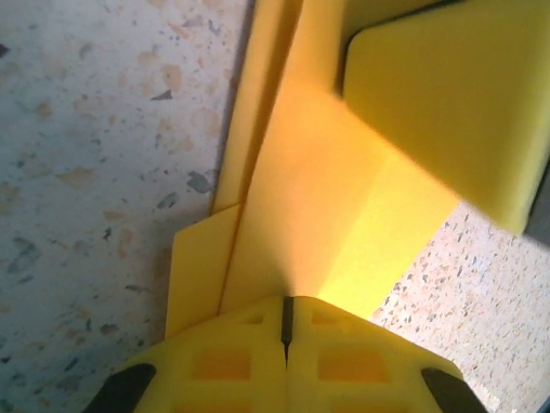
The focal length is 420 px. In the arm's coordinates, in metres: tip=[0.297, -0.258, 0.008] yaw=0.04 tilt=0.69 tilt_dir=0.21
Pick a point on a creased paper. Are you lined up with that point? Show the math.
Creased paper: pixel (314, 186)
Where the gripper would land if lowered straight down: (281, 314)
Error right in the picture ≈ 0.008 m
Error up in the picture ≈ 0.030 m
Picture right, in the arm's axes = (cos(yaw), sin(yaw)) = (cos(0.04), sin(0.04)) = (0.999, 0.040)
Picture up, in the arm's axes = (-sin(yaw), cos(yaw)) = (-0.040, 0.999)
Move = error right × picture right + error up × picture up = 0.008 × (0.999, 0.040) + 0.030 × (-0.040, 0.999) = (0.007, 0.030) m
Target = tip + move = (0.297, -0.258) + (0.007, 0.030) = (0.304, -0.228) m
Length of the move = √(0.007² + 0.030²) = 0.031 m
Lined up (within 0.02 m)? 0.031 ≥ 0.02, so no
